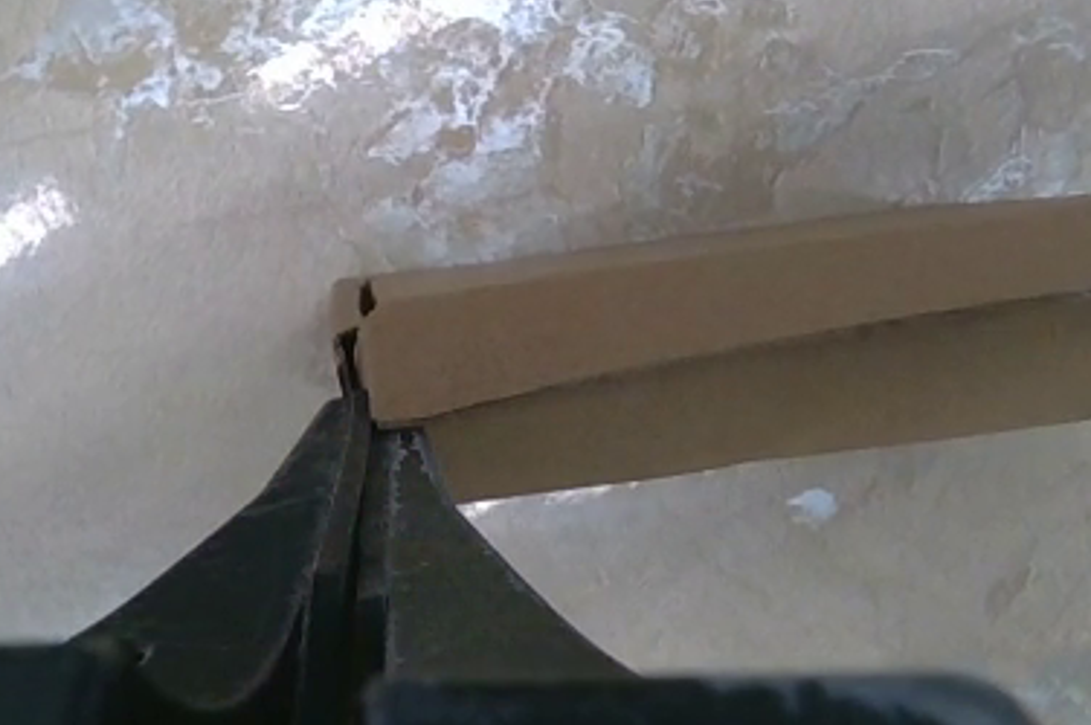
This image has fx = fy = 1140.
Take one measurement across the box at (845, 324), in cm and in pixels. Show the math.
Physical span ~ 3.2 cm
Opposite edges: (832, 221), (862, 446)
Span in the image = sqrt((862 - 832)**2 + (446 - 221)**2) = 227 px
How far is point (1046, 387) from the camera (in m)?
0.160
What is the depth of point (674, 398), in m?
0.151
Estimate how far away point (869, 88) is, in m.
0.241
